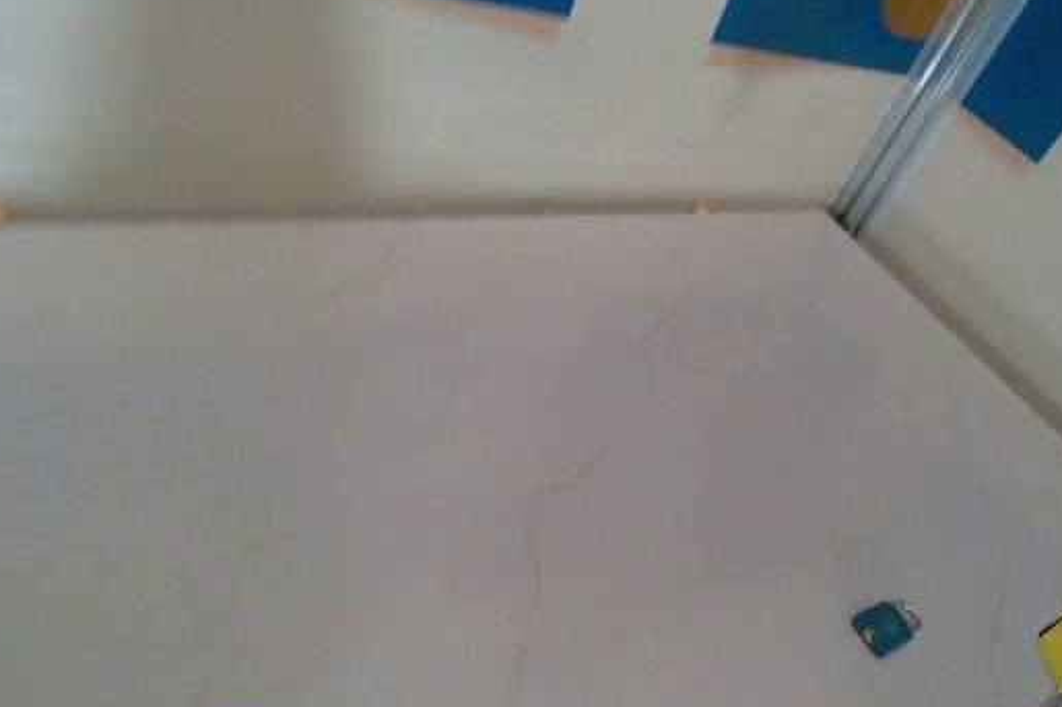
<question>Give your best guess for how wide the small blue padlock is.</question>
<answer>Maybe 2.5 cm.</answer>
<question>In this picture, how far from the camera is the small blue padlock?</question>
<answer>Approximately 41.9 cm.</answer>
